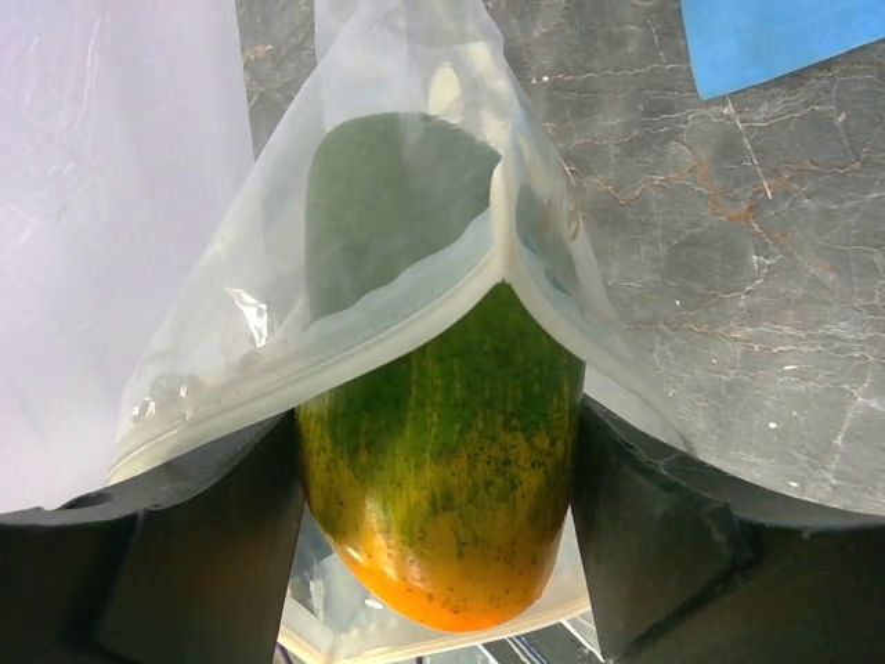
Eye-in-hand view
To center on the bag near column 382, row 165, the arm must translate left.
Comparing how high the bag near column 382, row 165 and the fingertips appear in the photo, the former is higher.
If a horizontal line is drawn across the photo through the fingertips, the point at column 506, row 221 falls above it.
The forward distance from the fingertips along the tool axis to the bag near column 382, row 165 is 27 millimeters.
